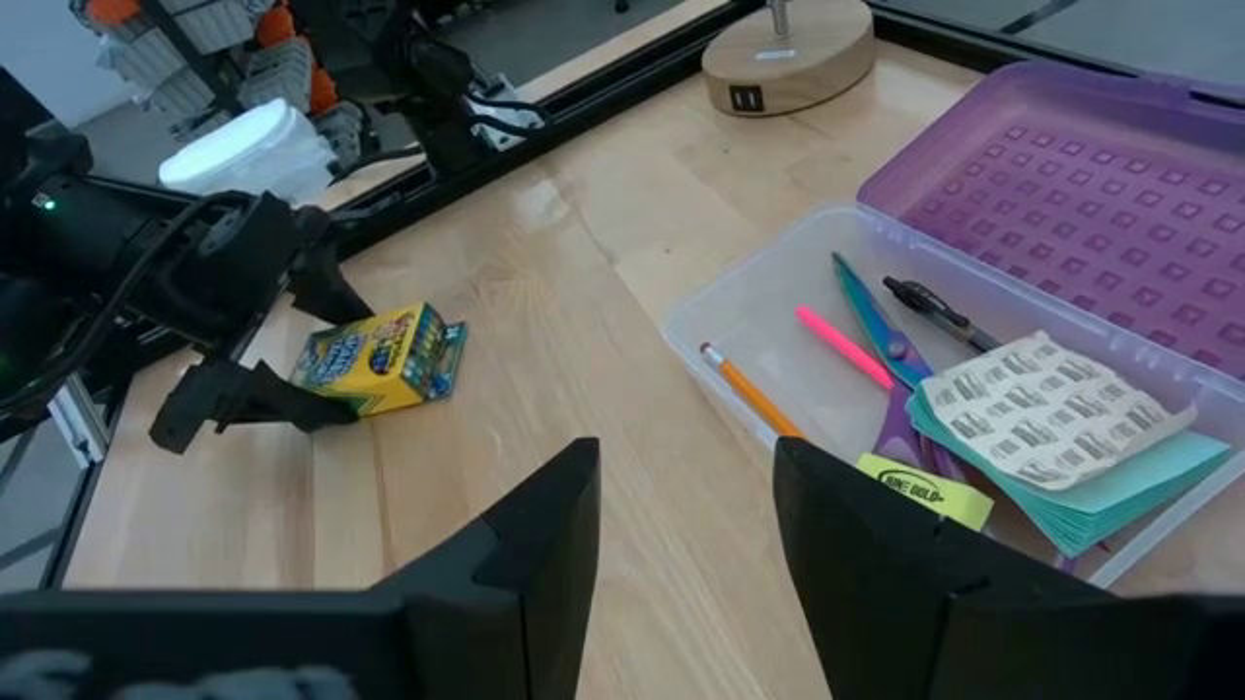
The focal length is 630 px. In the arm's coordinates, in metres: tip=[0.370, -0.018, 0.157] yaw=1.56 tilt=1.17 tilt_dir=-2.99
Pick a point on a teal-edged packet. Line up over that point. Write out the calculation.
Teal-edged packet: at (1061, 438)
Going straight down, the gripper lands: below the image
Error right in the image ≈ 0.106 m
Error up in the image ≈ 0.074 m
Image right, in the arm's axes = (cos(yaw), sin(yaw)) = (cos(1.56), sin(1.56)) = (0.011, 1.000)
Image up, in the arm's axes = (-sin(yaw), cos(yaw)) = (-1.000, 0.011)
Move = error right × image right + error up × image up = 0.106 × (0.011, 1.000) + 0.074 × (-1.000, 0.011) = (-0.073, 0.107) m
Target = tip + move = (0.370, -0.018) + (-0.073, 0.107) = (0.297, 0.089) m
Length of the move = √((-0.073)² + 0.107²) = 0.130 m
Lined up before moving (within 0.02 m)? 0.130 ≥ 0.02, so no
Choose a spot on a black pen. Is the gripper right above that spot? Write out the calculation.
Black pen: at (938, 314)
Going straight down, the gripper lands: below the image
Error right in the image ≈ 0.094 m
Error up in the image ≈ 0.169 m
Image right, in the arm's axes = (cos(yaw), sin(yaw)) = (cos(1.56), sin(1.56)) = (0.011, 1.000)
Image up, in the arm's axes = (-sin(yaw), cos(yaw)) = (-1.000, 0.011)
Move = error right × image right + error up × image up = 0.094 × (0.011, 1.000) + 0.169 × (-1.000, 0.011) = (-0.168, 0.096) m
Target = tip + move = (0.370, -0.018) + (-0.168, 0.096) = (0.202, 0.078) m
Length of the move = √((-0.168)² + 0.096²) = 0.193 m
Lined up (within 0.02 m)? 0.193 ≥ 0.02, so no
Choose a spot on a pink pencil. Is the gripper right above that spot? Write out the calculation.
Pink pencil: at (841, 339)
Going straight down, the gripper lands: below the image
Error right in the image ≈ 0.047 m
Error up in the image ≈ 0.166 m
Image right, in the arm's axes = (cos(yaw), sin(yaw)) = (cos(1.56), sin(1.56)) = (0.011, 1.000)
Image up, in the arm's axes = (-sin(yaw), cos(yaw)) = (-1.000, 0.011)
Move = error right × image right + error up × image up = 0.047 × (0.011, 1.000) + 0.166 × (-1.000, 0.011) = (-0.165, 0.049) m
Target = tip + move = (0.370, -0.018) + (-0.165, 0.049) = (0.205, 0.031) m
Length of the move = √((-0.165)² + 0.049²) = 0.172 m
Lined up (within 0.02 m)? 0.172 ≥ 0.02, so no
